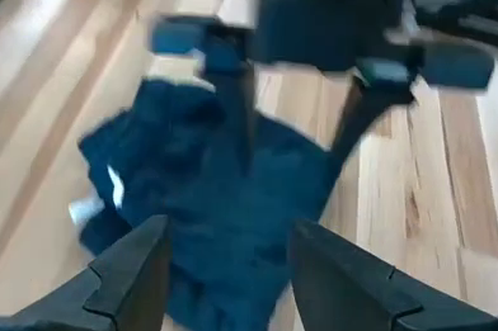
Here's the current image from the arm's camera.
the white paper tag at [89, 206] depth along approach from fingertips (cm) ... 20.0
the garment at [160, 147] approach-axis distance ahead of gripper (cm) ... 23.1
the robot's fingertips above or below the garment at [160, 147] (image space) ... below
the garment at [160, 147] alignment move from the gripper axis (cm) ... left by 4.0, then down by 4.7
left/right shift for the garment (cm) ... left by 4.0
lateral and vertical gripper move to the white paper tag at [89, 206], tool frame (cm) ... left by 9.6, then down by 8.6
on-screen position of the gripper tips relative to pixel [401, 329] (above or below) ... above
